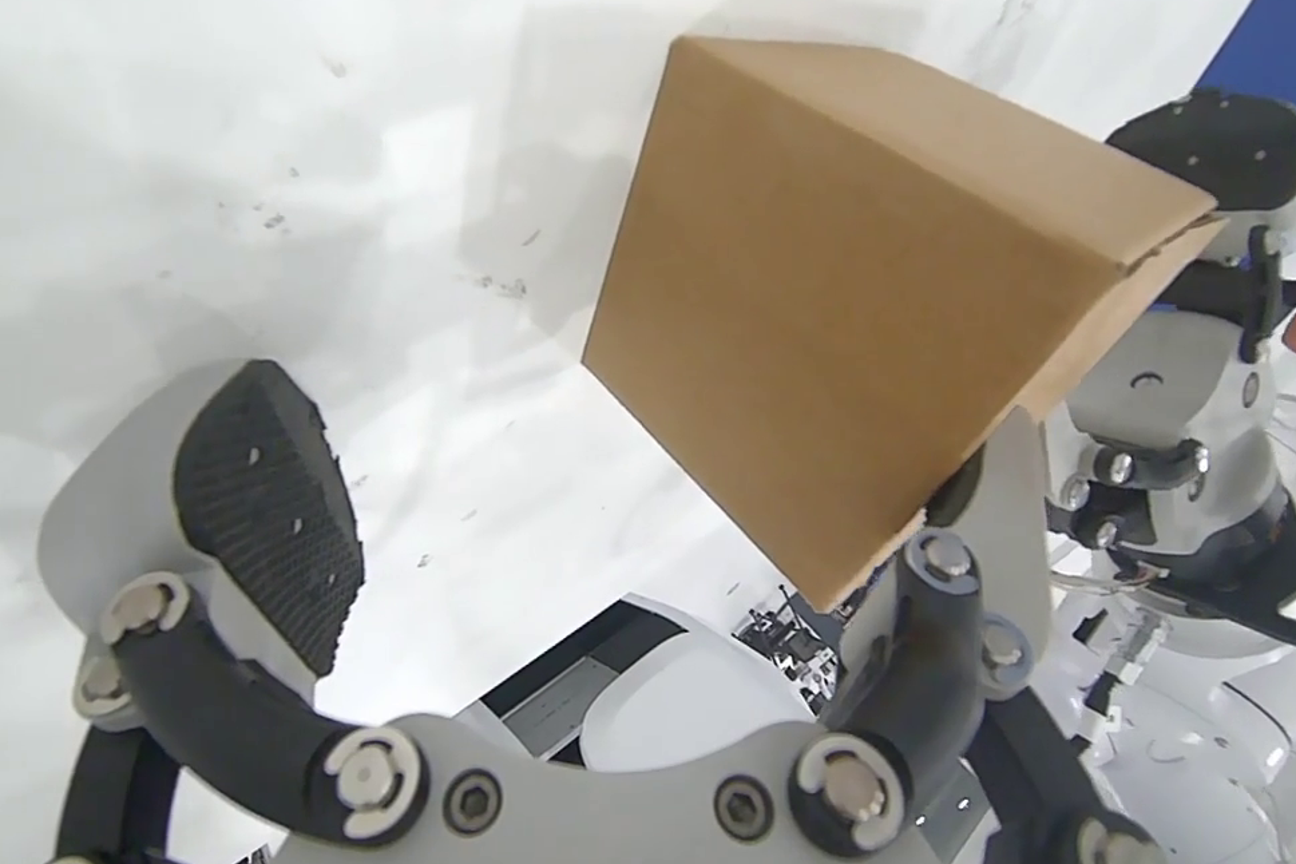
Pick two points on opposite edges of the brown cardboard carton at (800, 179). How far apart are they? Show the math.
Actual size ≈ 8.1 cm
Edge pixels: (673, 46), (1014, 404)
Size in pixels = √((1014 − 673)² + (404 − 46)²) = 494 px
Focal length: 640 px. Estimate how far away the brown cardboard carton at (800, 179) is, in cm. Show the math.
Depth = focal length × actual size / size in pixels = 640 × 8.1 / 494 = 10.5 cm
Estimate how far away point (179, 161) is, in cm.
7.3
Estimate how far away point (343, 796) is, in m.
0.06
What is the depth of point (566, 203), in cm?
12.2
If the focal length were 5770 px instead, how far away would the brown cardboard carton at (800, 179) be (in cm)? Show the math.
Depth = focal length × actual size / size in pixels = 5770 × 8.1 / 494 = 94.6 cm
